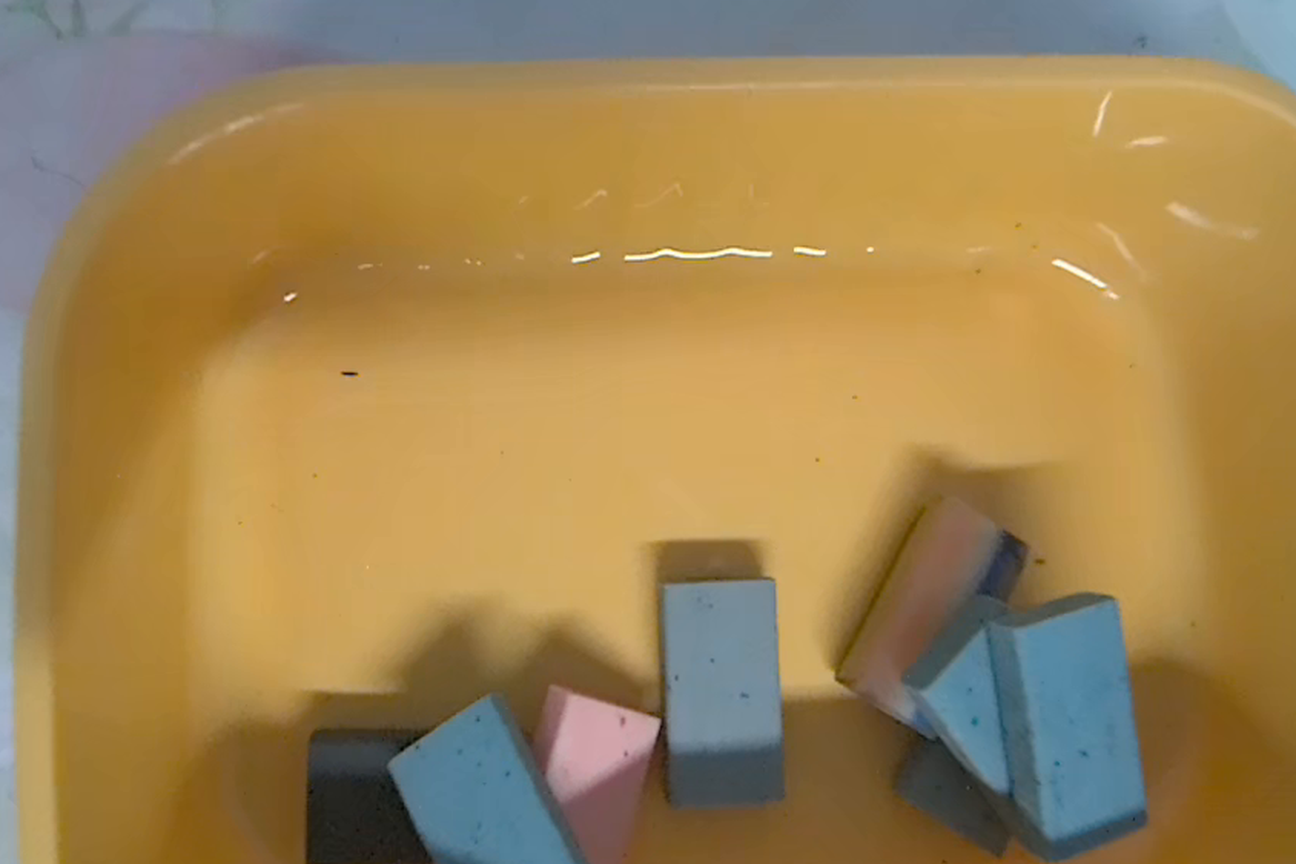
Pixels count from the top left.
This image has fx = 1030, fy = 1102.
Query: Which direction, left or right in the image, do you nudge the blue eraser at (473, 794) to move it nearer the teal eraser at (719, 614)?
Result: right
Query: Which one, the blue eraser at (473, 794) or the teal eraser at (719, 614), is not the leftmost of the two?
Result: the teal eraser
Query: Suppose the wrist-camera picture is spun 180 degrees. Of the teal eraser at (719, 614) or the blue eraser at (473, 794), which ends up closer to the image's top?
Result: the blue eraser
